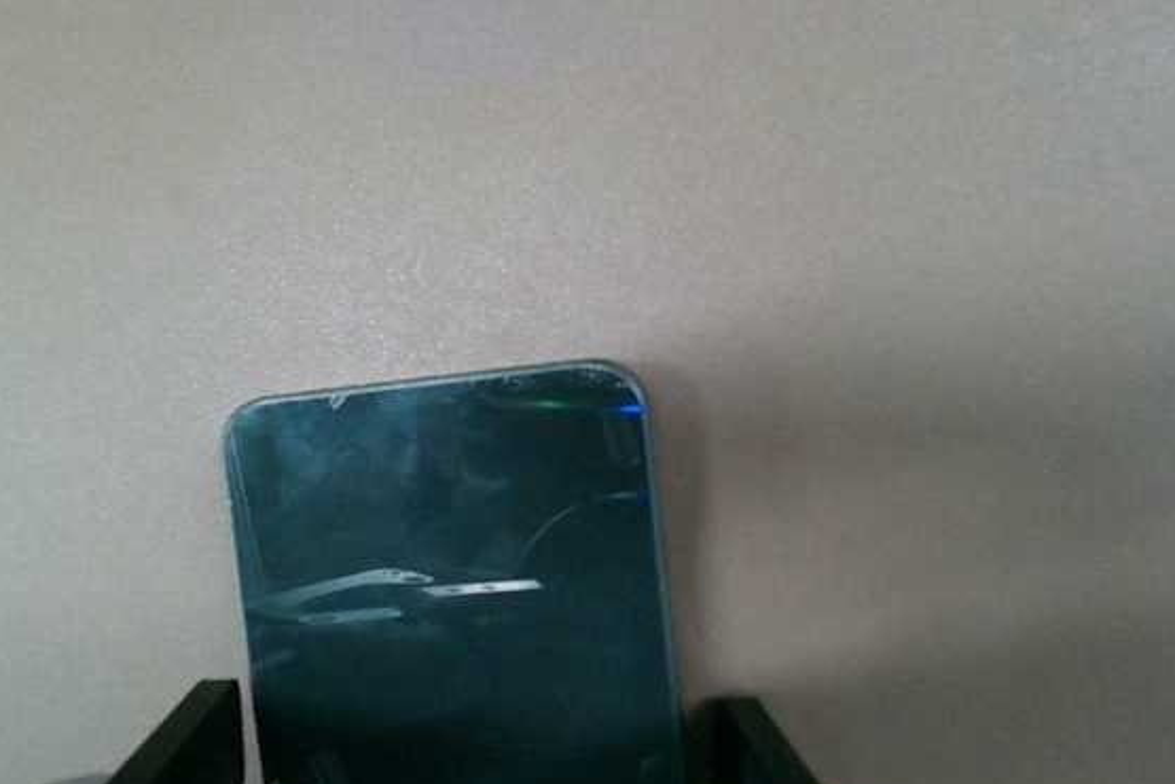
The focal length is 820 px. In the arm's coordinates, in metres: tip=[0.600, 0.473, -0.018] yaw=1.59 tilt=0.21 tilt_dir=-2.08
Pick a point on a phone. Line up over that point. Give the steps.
Phone: pixel (456, 626)
Spot straight below the gripper: (487, 706)
Error right in the picture: about 0.002 m
Error up in the picture: about 0.025 m
Picture right, in the arm's axes = (cos(yaw), sin(yaw)) = (cos(1.59), sin(1.59)) = (-0.019, 1.000)
Picture up, in the arm's axes = (-sin(yaw), cos(yaw)) = (-1.000, -0.019)
Move = error right * picture right + error up * picture up = 0.002 * (-0.019, 1.000) + 0.025 * (-1.000, -0.019) = (-0.025, 0.002) m
Target = tip + move = (0.600, 0.473) + (-0.025, 0.002) = (0.575, 0.475) m
Distance to move = sqrt((-0.025)^2 + 0.002^2) = 0.025 m
Already lined up (within 0.02 m)? 0.025 >= 0.02, so no
